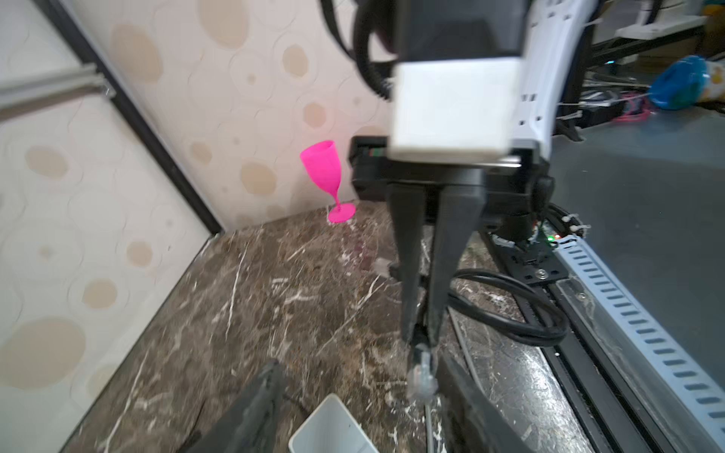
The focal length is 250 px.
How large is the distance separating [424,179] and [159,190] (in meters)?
0.80

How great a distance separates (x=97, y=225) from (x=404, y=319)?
0.70m

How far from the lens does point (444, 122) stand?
0.06 metres

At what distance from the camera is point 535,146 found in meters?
0.12

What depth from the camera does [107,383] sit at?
1.546ft

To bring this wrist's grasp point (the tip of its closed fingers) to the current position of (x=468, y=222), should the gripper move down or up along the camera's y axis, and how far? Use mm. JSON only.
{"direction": "up", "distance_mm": 53}

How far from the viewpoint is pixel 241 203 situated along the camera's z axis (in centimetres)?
78.9

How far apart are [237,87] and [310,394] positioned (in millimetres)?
626

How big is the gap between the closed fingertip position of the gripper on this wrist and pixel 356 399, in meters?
0.28

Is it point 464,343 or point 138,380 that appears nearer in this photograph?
point 464,343

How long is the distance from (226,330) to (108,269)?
0.30 meters

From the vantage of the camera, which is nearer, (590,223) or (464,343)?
(464,343)

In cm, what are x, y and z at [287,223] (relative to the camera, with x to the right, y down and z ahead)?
(-19.6, -0.8, 69.2)

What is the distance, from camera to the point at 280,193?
2.510ft

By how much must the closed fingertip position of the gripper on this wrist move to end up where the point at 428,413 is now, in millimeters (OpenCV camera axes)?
(80, 148, 194)

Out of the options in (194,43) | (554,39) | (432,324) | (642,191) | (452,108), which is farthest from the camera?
(194,43)

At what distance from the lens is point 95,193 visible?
1.768 feet

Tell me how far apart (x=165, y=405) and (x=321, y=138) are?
23.15 inches

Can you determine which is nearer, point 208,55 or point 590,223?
point 590,223

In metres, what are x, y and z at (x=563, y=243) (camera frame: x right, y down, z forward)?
(0.321, 0.025, 0.397)

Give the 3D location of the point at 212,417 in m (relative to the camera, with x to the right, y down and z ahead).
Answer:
(-0.208, 0.254, 0.360)

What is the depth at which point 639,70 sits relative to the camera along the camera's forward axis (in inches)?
34.80

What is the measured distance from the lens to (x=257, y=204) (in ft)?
2.59

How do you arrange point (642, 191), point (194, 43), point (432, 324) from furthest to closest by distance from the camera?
point (194, 43) > point (642, 191) > point (432, 324)

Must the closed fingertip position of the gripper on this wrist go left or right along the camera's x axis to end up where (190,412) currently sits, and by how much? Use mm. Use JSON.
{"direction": "left", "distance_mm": 248}

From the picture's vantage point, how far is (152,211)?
2.133 ft

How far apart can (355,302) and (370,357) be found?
0.10m
